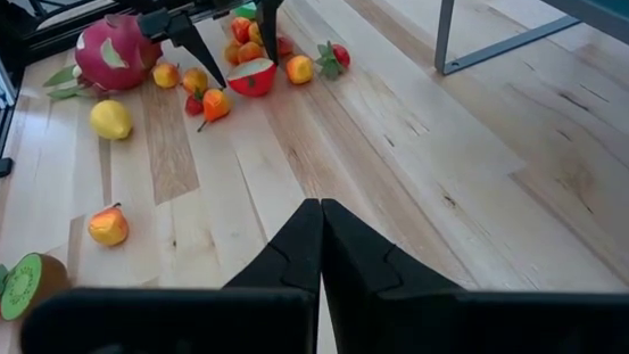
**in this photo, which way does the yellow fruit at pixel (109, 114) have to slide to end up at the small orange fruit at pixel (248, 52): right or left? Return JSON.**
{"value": "right"}

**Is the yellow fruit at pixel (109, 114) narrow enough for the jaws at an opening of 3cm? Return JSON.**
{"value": false}

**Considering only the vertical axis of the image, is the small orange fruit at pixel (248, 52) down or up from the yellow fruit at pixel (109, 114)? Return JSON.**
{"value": "up"}

